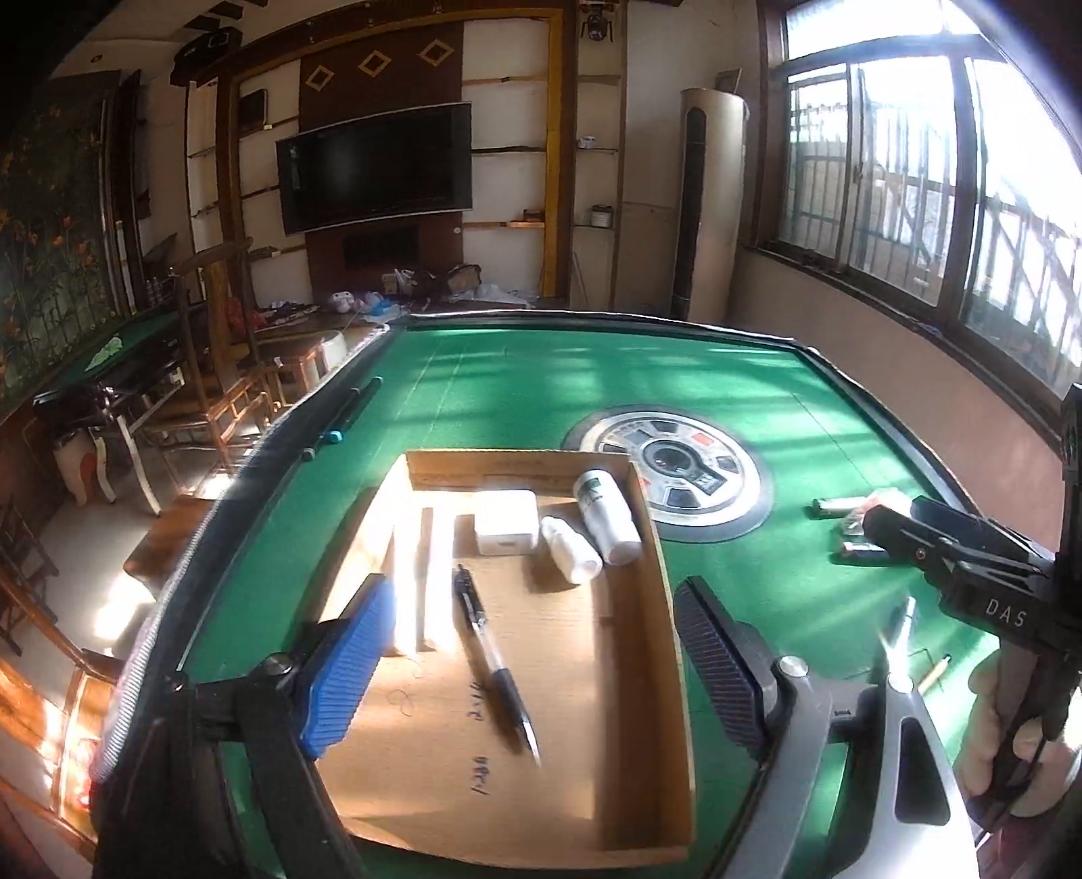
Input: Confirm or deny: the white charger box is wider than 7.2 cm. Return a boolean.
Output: false
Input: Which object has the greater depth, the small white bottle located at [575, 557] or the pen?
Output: the small white bottle
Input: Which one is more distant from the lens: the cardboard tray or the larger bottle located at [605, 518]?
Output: the larger bottle
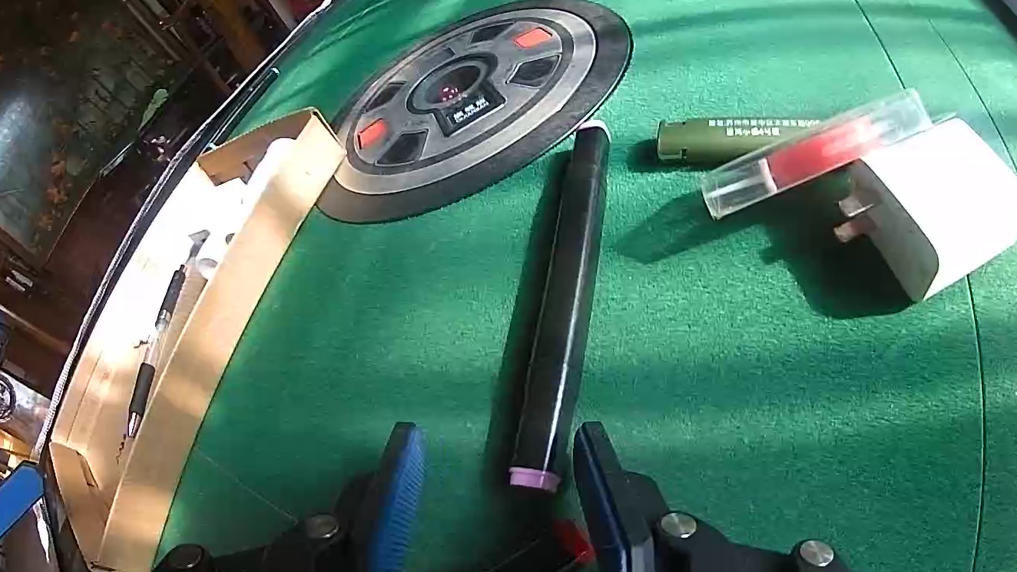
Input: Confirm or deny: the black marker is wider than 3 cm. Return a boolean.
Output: false
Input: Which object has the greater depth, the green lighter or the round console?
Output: the round console
